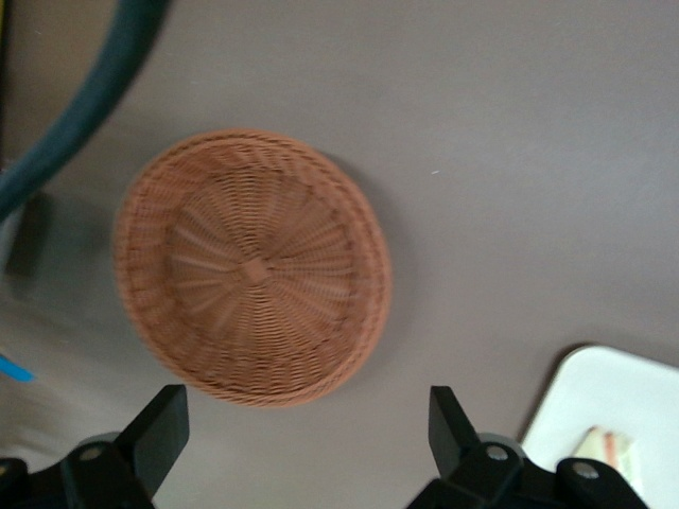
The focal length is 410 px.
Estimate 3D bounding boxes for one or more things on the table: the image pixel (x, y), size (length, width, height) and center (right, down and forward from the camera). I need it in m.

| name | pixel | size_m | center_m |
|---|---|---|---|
| brown wicker basket | [250, 265] | [0.282, 0.281, 0.059] | [-0.091, 0.018, 0.440] |

